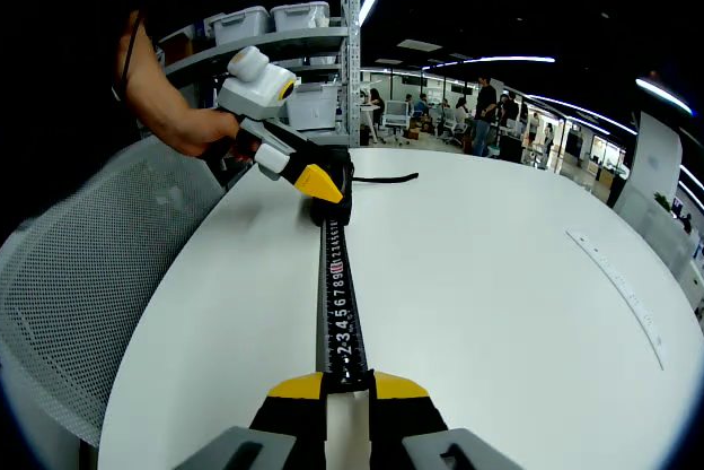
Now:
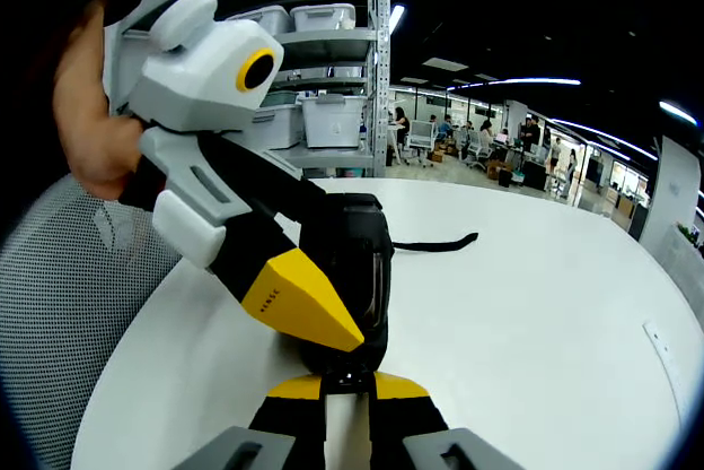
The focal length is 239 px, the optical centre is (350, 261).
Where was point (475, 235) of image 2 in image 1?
[414, 174]
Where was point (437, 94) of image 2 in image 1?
[412, 73]
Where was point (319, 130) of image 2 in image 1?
[300, 115]
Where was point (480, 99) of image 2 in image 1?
[455, 78]
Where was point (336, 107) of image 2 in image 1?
[314, 95]
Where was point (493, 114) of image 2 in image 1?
[470, 91]
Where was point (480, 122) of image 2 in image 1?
[455, 100]
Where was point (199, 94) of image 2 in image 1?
[267, 104]
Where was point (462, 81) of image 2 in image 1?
[436, 61]
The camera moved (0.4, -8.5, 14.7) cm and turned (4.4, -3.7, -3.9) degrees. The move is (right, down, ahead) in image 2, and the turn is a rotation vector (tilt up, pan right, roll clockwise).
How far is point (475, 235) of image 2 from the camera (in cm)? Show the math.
In image 1: (414, 174)
Lens distortion: too large to triangulate
Estimated depth ≈ 25.2 cm
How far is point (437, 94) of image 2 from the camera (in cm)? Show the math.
In image 1: (412, 73)
Lens distortion: too large to triangulate
Estimated depth ≈ 473.3 cm
